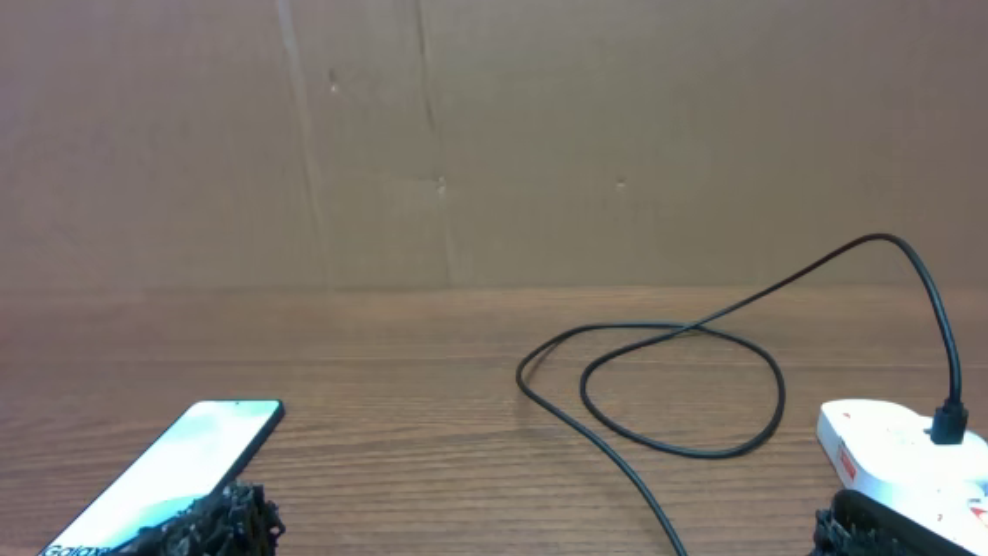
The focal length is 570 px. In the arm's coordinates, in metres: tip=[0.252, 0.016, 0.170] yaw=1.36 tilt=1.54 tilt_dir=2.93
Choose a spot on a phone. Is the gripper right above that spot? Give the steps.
Phone: pixel (203, 450)
Spot straight below the gripper: below the picture
Gap right in the picture ≈ -0.252 m
Gap up in the picture ≈ 0.232 m
Picture right, in the arm's axes = (cos(yaw), sin(yaw)) = (cos(1.36), sin(1.36)) = (0.209, 0.978)
Picture up, in the arm's axes = (-sin(yaw), cos(yaw)) = (-0.978, 0.209)
Move = gap right × picture right + gap up × picture up = -0.252 × (0.209, 0.978) + 0.232 × (-0.978, 0.209) = (-0.280, -0.198) m
New position = tip + move = (0.252, 0.016) + (-0.280, -0.198) = (-0.028, -0.182) m
Length of the move = √((-0.280)² + (-0.198)²) = 0.343 m
Lined up (within 0.02 m)? 0.343 ≥ 0.02, so no
